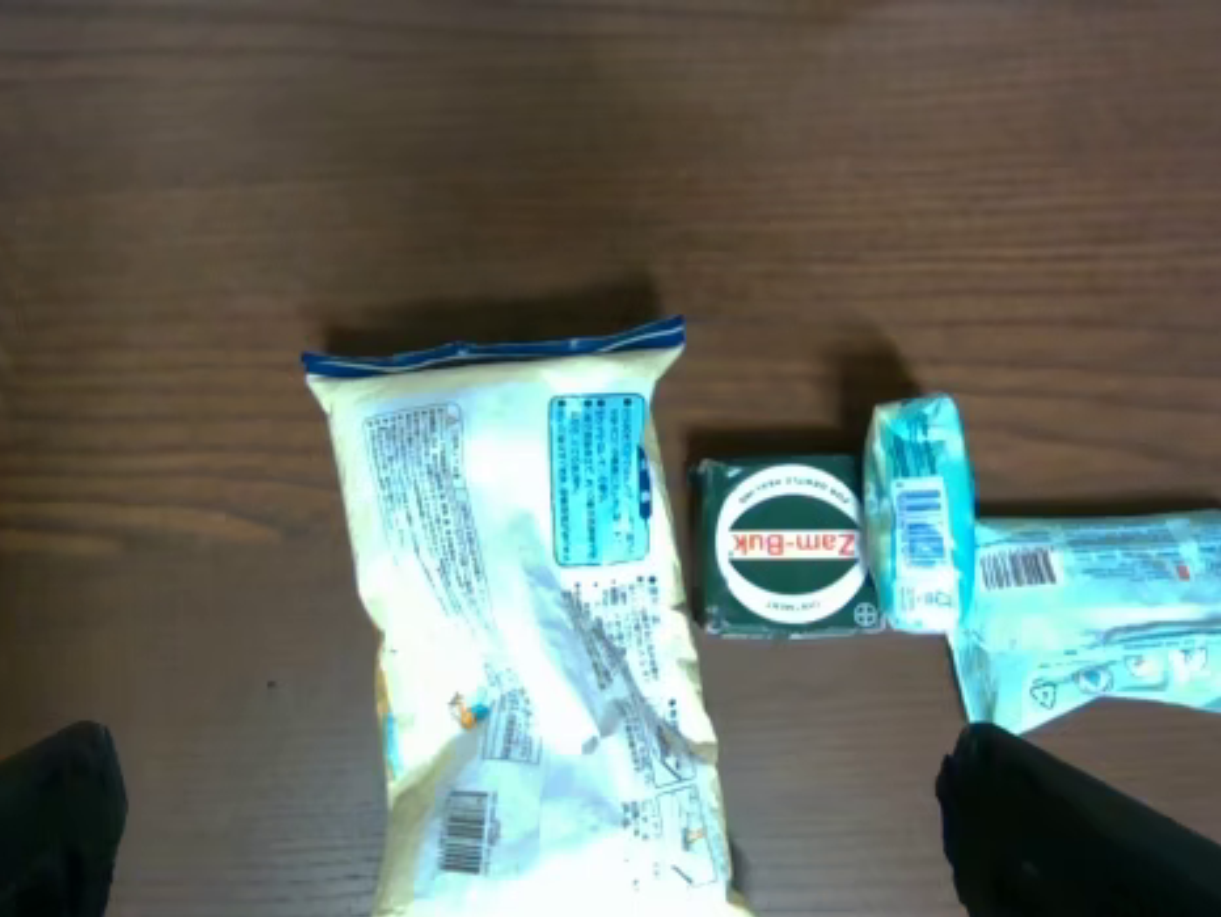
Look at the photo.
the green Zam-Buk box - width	5.4 cm
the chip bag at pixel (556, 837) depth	27.1 cm
